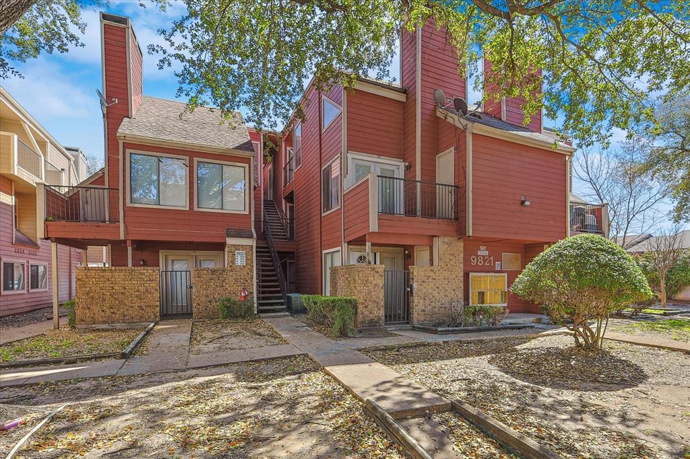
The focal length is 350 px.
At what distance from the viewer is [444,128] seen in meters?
11.2

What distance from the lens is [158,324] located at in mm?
10305

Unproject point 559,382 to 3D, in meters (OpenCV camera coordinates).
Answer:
(3.08, 2.20, 4.96)

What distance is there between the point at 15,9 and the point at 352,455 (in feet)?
17.5

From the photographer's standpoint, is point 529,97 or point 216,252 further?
point 216,252

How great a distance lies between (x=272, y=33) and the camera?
818 cm

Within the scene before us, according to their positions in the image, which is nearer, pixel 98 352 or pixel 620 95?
pixel 98 352

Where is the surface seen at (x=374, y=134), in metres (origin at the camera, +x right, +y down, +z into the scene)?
(0.98, -3.16, 11.56)

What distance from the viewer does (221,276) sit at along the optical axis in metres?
11.4

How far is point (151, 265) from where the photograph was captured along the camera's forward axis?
1312cm

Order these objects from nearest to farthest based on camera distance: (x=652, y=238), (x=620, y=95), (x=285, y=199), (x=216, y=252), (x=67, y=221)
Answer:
1. (x=620, y=95)
2. (x=67, y=221)
3. (x=216, y=252)
4. (x=285, y=199)
5. (x=652, y=238)

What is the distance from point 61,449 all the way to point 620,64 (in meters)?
12.2

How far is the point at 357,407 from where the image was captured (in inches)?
159

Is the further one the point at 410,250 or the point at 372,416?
the point at 410,250

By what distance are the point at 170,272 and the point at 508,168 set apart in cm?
1195

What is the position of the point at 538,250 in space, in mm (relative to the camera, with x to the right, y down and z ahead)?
(6752, 716, 12062)

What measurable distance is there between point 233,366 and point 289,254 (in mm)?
11174

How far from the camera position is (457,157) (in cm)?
1063

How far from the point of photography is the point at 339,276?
10180mm

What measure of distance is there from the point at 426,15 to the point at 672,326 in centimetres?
1104

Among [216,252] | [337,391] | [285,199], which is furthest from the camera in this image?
[285,199]

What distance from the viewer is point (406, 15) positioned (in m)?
9.77

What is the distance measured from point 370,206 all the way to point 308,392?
5.46 m
